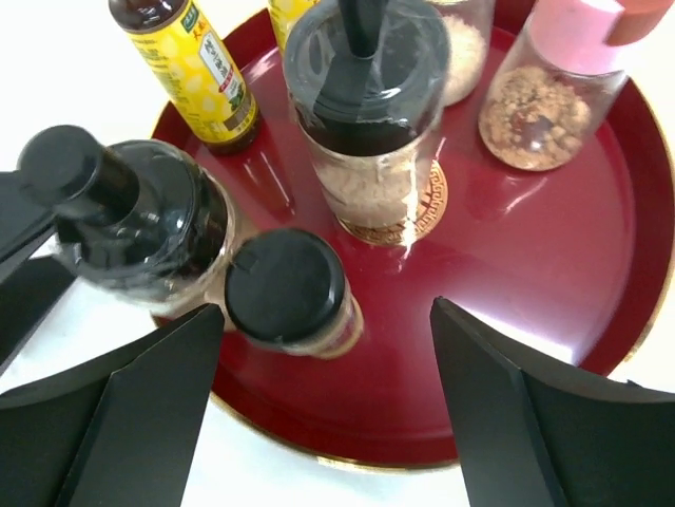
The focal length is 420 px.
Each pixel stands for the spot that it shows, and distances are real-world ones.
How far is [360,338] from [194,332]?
0.123 metres

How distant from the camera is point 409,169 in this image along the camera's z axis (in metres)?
0.181

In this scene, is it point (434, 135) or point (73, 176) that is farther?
point (434, 135)

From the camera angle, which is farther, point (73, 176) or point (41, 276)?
point (41, 276)

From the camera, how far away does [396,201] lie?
0.210 meters

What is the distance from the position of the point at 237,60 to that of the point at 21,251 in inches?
7.64

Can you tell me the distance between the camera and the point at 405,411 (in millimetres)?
217

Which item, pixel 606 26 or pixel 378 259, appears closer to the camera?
pixel 606 26

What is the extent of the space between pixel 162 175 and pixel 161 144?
1.5cm

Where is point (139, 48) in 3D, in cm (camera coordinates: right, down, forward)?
(-9.1, -9.5, 18.7)

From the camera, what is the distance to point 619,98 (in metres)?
0.239

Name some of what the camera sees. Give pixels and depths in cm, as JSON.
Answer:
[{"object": "large black-lidded jar", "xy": [138, 217], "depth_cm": 13.6}, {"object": "tray", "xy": [506, 243], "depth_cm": 23.5}, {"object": "small black-capped bottle", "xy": [286, 290], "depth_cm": 13.4}, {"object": "black stem", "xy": [363, 26], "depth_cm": 13.3}]

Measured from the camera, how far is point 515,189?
0.800ft

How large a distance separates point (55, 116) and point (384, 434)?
317 mm

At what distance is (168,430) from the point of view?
0.103 m

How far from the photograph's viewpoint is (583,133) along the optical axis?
217 millimetres

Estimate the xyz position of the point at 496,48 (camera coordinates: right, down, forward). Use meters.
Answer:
(0.104, -0.139, 0.273)

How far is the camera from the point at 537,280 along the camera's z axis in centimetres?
22.8
